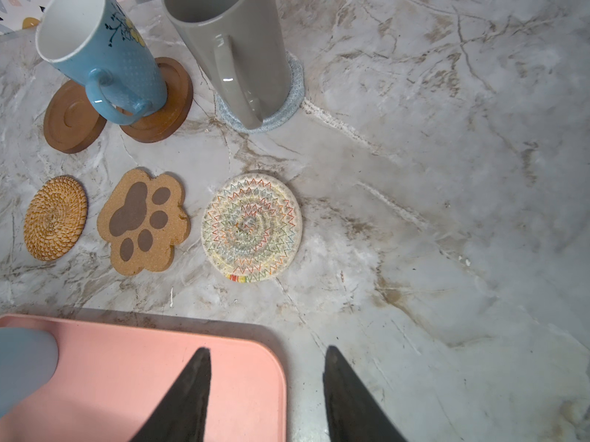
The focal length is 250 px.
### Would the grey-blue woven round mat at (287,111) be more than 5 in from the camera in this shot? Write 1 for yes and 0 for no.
1

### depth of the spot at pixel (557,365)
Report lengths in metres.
0.198

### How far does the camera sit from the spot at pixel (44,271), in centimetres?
28.5

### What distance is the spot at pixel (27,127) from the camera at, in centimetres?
34.2

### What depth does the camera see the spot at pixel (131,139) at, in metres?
0.301

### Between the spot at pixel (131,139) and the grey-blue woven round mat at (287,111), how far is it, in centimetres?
20.7

